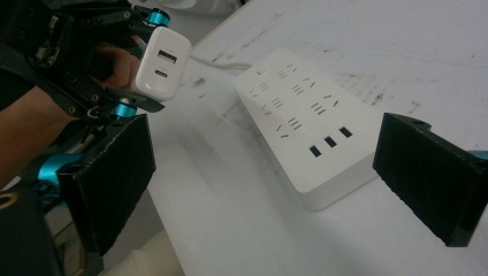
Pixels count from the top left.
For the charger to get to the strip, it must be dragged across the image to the right.
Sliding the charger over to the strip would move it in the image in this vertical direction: down.
